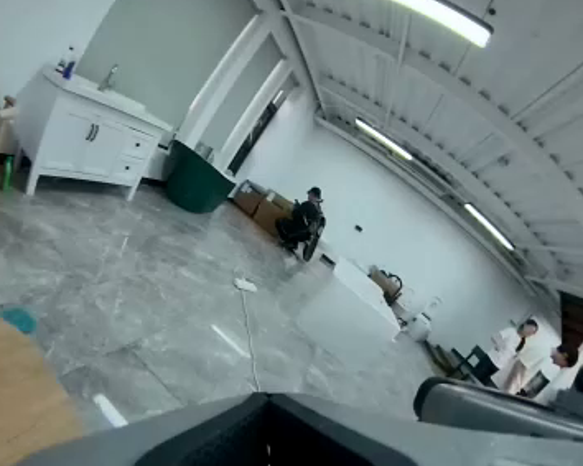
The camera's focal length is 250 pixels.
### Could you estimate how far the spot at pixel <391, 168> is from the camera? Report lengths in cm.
518 centimeters

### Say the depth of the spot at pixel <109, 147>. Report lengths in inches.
63 inches

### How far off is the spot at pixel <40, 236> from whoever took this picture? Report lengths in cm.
100 centimeters

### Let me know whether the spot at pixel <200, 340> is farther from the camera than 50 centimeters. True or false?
True

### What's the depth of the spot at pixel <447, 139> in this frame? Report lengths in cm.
346 centimeters

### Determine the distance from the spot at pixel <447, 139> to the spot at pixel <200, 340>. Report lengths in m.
4.16 meters

